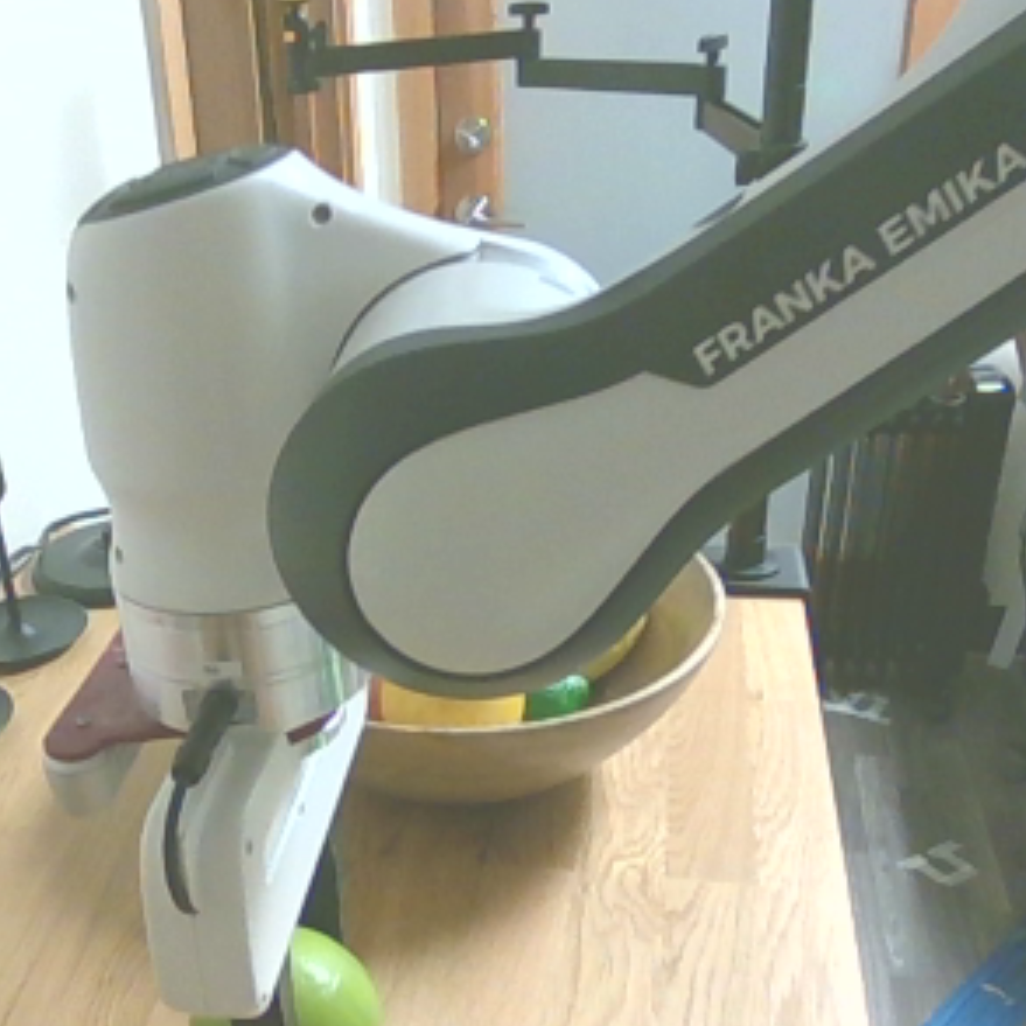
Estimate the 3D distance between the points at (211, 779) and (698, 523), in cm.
18.1
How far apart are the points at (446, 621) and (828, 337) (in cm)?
10.8
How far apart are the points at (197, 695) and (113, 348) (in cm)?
11.6
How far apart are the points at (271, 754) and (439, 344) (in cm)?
17.4
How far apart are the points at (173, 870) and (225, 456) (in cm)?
12.6
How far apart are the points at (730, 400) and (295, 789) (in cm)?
23.2
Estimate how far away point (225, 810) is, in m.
0.43
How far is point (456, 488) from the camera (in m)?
0.32
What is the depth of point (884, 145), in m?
0.30
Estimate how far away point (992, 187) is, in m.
0.30
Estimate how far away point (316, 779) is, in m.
0.52
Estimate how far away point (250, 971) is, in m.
0.44
